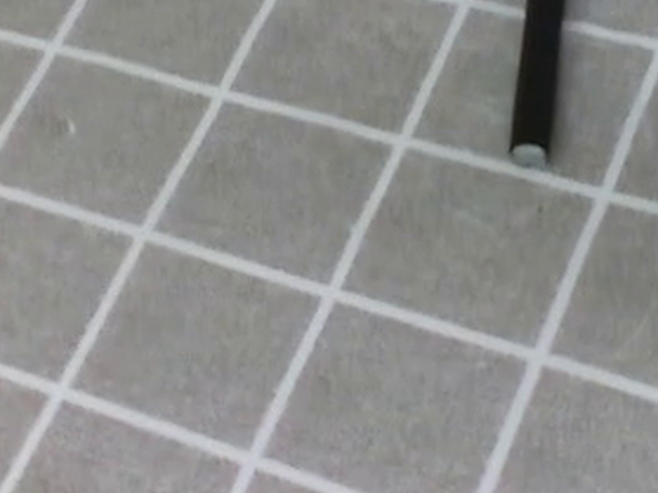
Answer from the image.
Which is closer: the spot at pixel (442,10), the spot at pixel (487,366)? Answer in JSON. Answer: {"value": "spot at pixel (487,366)"}
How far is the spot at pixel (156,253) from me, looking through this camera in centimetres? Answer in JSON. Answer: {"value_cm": 35.3}
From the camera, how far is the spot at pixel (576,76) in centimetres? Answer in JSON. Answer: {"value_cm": 34.3}
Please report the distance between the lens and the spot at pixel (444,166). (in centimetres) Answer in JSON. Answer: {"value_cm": 34.5}
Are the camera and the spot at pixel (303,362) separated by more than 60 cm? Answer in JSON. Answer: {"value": false}
